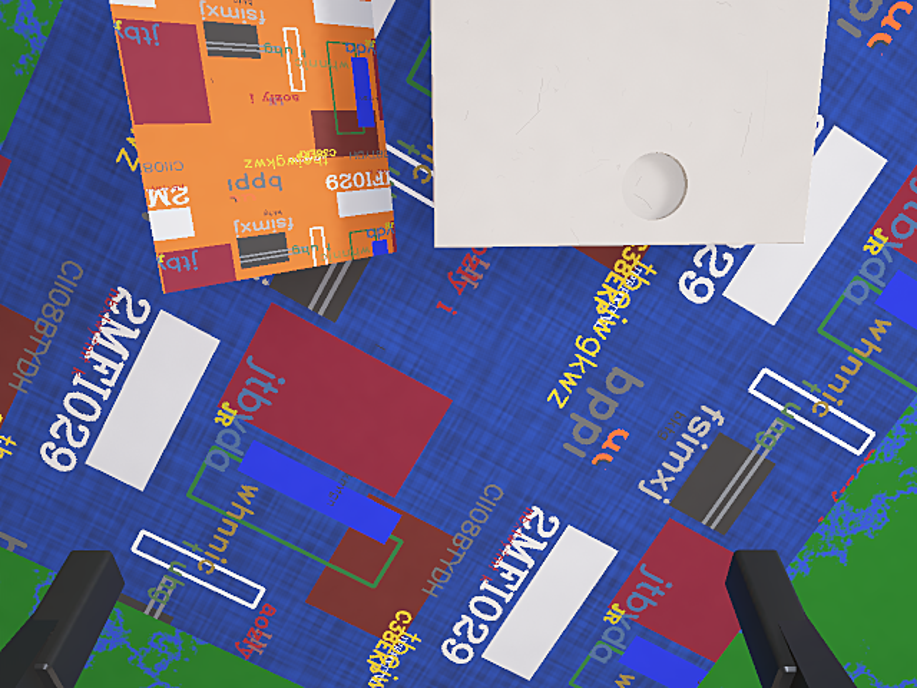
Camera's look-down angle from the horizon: 76 deg
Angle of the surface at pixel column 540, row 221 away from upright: 90 deg
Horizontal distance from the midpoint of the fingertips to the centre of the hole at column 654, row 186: 0.10 metres
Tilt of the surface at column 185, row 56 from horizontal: 43 deg
